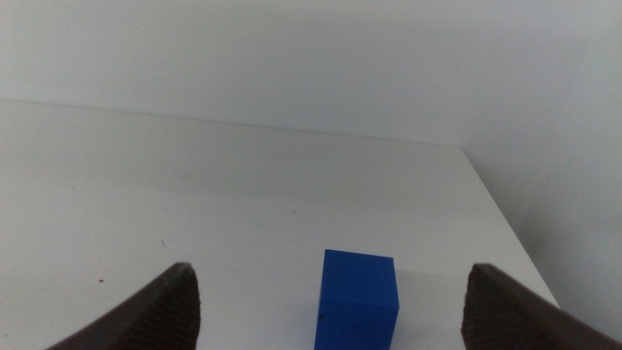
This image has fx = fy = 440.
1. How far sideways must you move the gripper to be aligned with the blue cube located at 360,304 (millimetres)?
24 right
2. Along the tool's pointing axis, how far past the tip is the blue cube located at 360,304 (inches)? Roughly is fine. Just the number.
5
